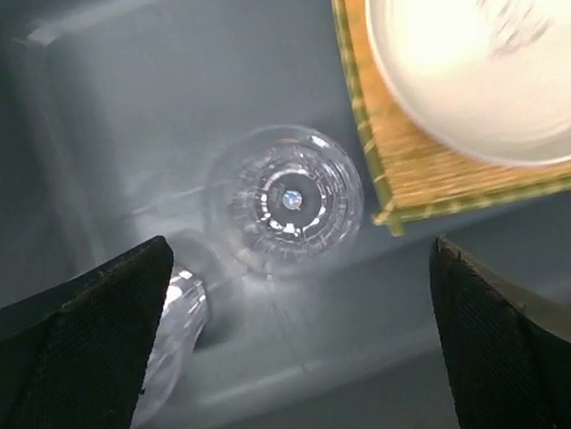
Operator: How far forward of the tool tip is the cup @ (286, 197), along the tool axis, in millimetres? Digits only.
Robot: 133
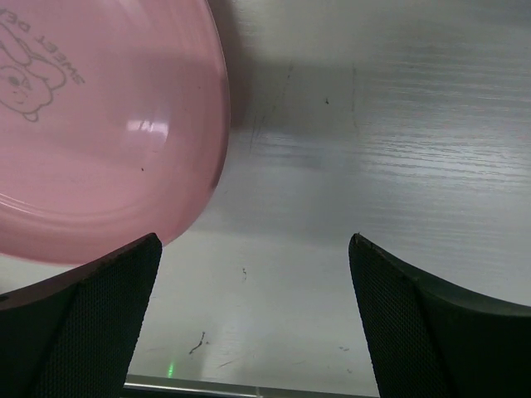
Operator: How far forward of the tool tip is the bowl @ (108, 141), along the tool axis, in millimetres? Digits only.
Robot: 49
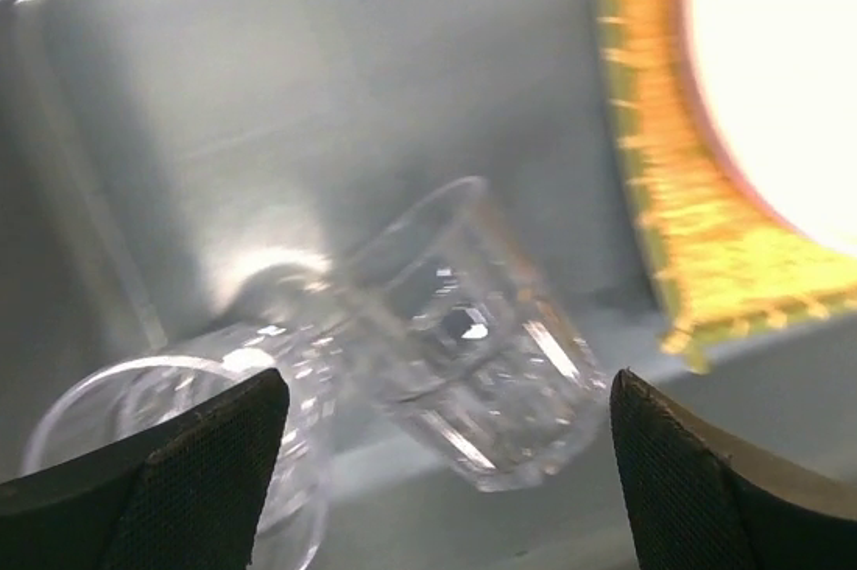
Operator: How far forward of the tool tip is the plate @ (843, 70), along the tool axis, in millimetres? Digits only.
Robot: 139
